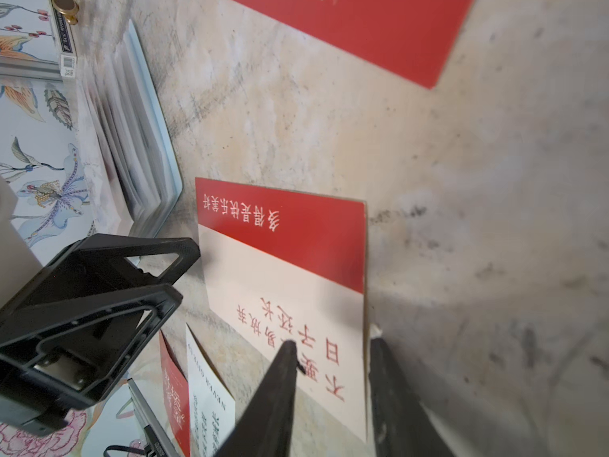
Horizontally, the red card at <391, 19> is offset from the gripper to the right.
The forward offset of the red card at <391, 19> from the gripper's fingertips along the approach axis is 1.0 inches.
